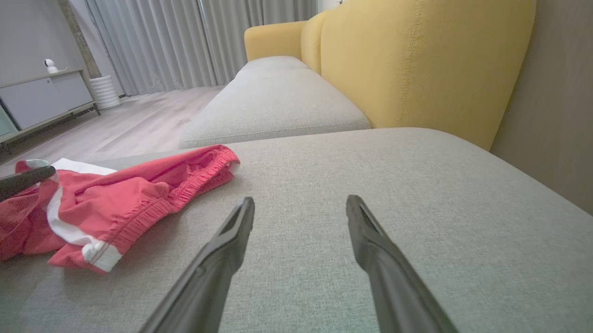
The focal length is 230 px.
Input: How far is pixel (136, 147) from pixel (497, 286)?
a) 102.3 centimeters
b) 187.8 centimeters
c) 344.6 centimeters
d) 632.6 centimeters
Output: b
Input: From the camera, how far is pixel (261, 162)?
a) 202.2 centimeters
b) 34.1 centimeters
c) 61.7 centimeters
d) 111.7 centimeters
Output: b
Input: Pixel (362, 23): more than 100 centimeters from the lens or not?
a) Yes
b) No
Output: b
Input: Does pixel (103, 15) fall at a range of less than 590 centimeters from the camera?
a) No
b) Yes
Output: b
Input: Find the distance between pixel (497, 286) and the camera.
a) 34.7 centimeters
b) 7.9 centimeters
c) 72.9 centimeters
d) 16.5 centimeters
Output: d
